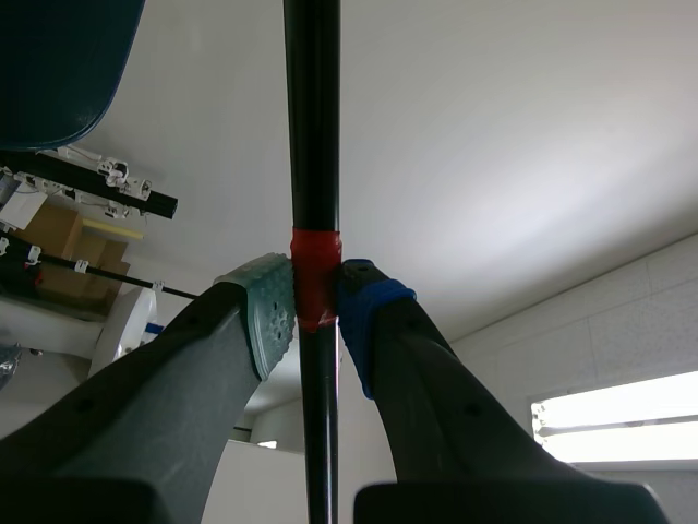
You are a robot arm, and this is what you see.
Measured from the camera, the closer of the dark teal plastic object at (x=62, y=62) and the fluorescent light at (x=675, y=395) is the dark teal plastic object.
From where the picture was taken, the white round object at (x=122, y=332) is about 183.3cm away.
